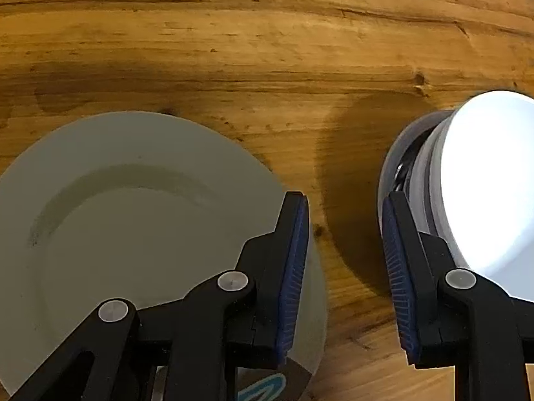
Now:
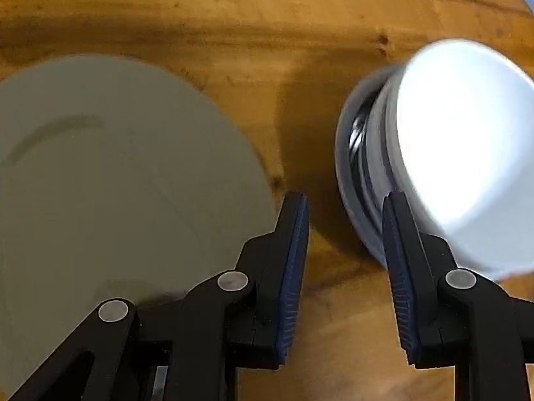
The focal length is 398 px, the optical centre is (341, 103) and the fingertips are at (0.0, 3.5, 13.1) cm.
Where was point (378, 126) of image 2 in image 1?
[422, 174]
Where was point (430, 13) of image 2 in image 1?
[465, 48]
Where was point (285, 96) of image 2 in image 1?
[325, 143]
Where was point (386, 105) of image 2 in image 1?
[431, 154]
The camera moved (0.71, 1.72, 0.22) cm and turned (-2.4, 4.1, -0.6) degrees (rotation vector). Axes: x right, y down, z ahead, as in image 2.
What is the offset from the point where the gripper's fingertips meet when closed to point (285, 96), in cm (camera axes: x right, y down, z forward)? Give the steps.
Same point in image 1: (325, 143)
Lens distortion: small
Corrected for the turn = (325, 143) rotated by (2.4, -4.1, 0.6) degrees = (296, 126)
Parallax in y = 126 - 96 = 30 px
Pixels from centre = 126 - 103 = 23 px
Depth = (focal length * move down - pixels from centre * move ahead) / parallax = (398 * 1.72 - 23 * 0.22) / 30 = (684.56 - 5.06) / 30 = 679.5 / 30 = 22.6 cm
Right of the camera = (x - centre x) * depth / focal length = (285 - 341) * 22.6 / 398 = -3.2 cm
Down from the camera = (y - centre y) * depth / focal length = (96 - 103) * 22.6 / 398 = -0.4 cm
From the fingertips = (right, down, depth) - fingertips = (-3.2, -0.4, 22.6) - (0.0, 3.5, 13.1) = (-3.2, -3.9, 9.5) cm
Between the fingers? no
